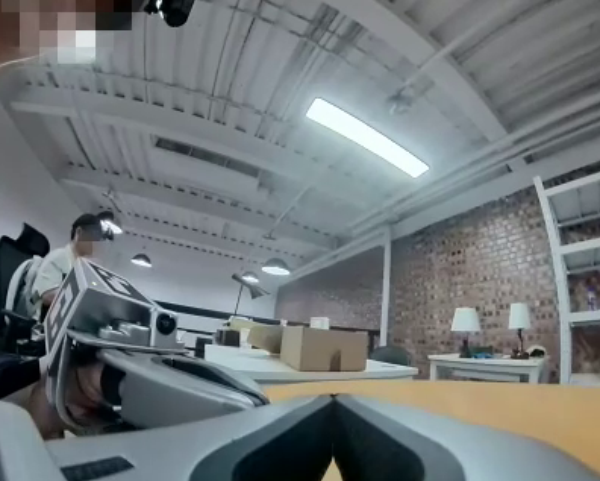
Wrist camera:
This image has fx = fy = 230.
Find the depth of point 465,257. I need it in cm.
202.9
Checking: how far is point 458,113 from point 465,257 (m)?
1.467
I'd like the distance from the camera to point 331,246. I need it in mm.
4728
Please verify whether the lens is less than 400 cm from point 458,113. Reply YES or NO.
YES.
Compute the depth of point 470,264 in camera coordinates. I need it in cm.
195.3
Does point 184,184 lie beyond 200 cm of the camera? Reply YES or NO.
YES.
